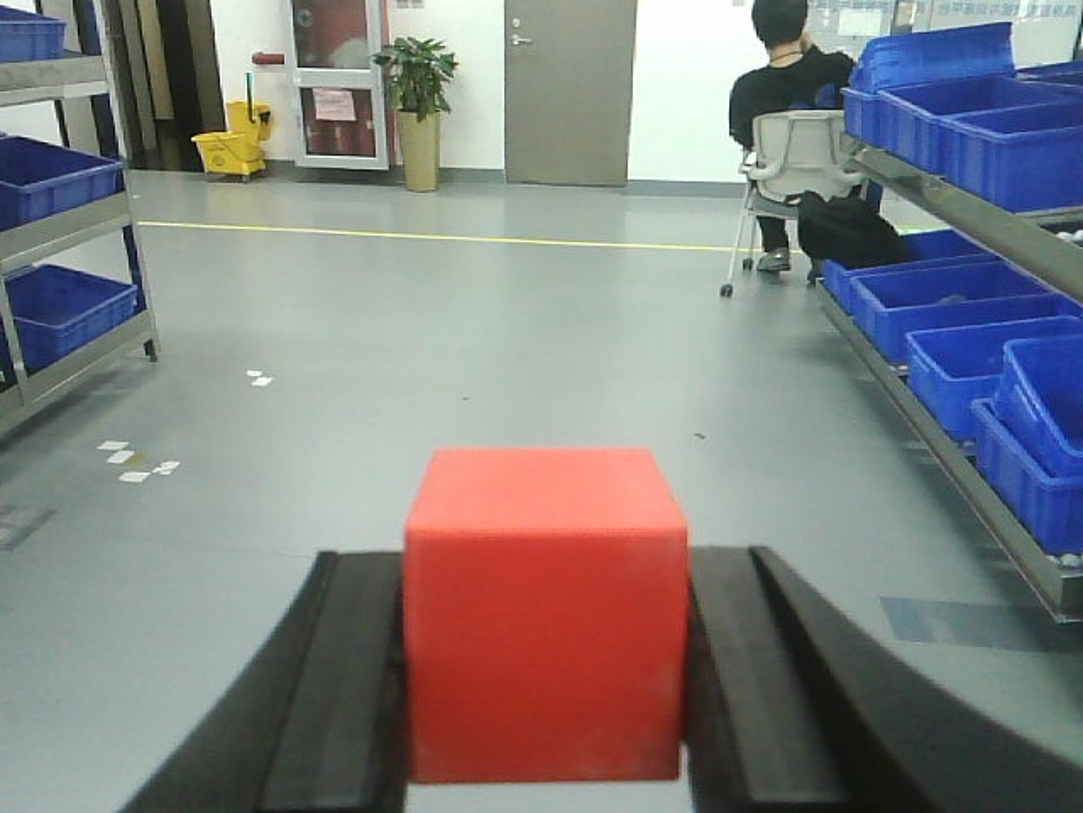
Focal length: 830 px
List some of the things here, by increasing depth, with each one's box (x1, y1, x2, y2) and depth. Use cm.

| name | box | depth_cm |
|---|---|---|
| blue plastic bin | [971, 400, 1083, 556] | 146.6 |
| metal shelf rack | [819, 141, 1083, 622] | 156.3 |
| blue plastic bin | [993, 335, 1083, 476] | 173.6 |
| blue plastic bin | [944, 95, 1083, 212] | 176.4 |
| blue plastic bin | [0, 5, 64, 63] | 211.1 |
| blue plastic bin | [883, 76, 1066, 173] | 212.4 |
| blue plastic bin | [907, 317, 1083, 442] | 213.5 |
| metal shelf rack | [0, 53, 159, 434] | 236.5 |
| blue plastic bin | [849, 22, 1015, 93] | 251.7 |
| blue plastic bin | [0, 137, 122, 229] | 254.7 |
| blue plastic bin | [853, 263, 1080, 364] | 262.6 |
| blue plastic bin | [7, 264, 137, 369] | 267.0 |
| black backpack | [797, 191, 909, 268] | 269.6 |
| office chair | [719, 110, 865, 298] | 331.4 |

